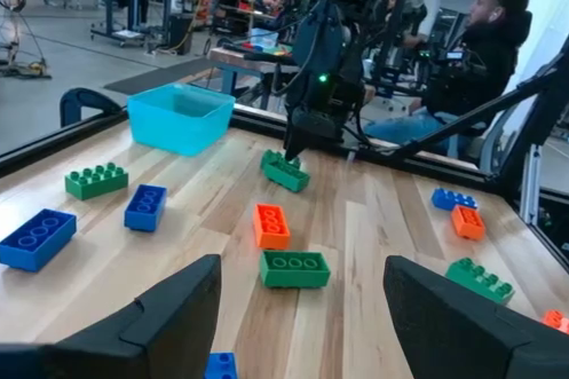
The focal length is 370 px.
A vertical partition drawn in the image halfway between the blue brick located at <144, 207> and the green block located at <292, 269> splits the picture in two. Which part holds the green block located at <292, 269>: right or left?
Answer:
Right
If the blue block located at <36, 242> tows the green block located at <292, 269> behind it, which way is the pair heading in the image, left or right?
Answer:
Left
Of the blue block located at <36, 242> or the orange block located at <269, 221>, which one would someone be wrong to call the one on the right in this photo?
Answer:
The blue block
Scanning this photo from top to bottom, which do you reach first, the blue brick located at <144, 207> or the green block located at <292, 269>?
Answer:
The blue brick
